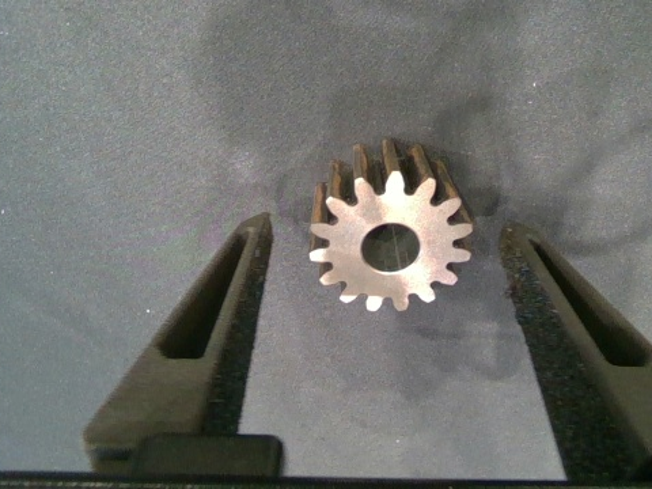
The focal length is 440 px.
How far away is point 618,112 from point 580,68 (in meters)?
0.02

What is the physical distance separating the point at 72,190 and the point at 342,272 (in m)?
0.09

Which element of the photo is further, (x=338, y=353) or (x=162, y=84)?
(x=338, y=353)

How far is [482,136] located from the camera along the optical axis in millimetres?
122

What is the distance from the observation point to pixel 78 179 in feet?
0.44

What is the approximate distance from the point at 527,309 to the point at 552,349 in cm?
1.6

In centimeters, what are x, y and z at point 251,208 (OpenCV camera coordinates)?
(-2.2, -1.1, 13.7)

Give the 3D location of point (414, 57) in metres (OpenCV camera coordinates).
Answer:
(0.023, -0.048, 0.112)

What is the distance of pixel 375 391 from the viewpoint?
0.590ft

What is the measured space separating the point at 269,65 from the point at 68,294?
10.7 cm

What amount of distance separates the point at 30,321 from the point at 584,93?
196mm

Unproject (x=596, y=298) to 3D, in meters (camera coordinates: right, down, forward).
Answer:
(0.058, 0.012, 0.091)

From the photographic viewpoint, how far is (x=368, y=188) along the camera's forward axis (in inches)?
4.12

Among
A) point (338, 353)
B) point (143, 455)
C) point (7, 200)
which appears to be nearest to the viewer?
point (143, 455)

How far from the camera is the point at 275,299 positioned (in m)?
0.16

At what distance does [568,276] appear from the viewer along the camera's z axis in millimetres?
99

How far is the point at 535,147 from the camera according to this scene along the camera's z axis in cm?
12.3

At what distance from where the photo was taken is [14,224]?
143 mm

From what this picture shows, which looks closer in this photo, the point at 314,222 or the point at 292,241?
the point at 314,222

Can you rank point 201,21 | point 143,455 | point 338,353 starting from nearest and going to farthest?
1. point 143,455
2. point 201,21
3. point 338,353

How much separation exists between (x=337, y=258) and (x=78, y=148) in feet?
0.27

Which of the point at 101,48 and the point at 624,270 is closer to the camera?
the point at 101,48

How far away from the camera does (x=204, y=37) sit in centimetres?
11.1
